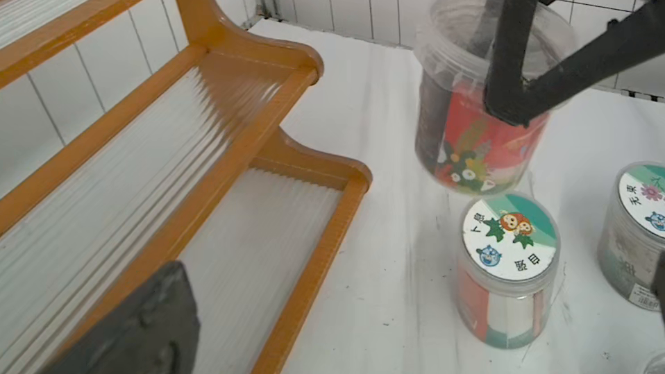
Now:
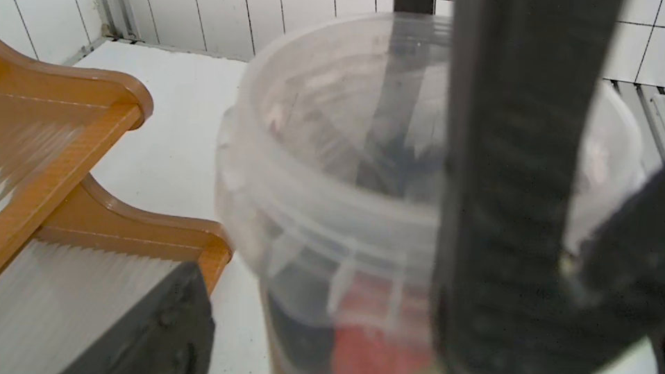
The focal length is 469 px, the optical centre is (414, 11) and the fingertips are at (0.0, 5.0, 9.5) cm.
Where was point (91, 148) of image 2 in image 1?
[288, 97]
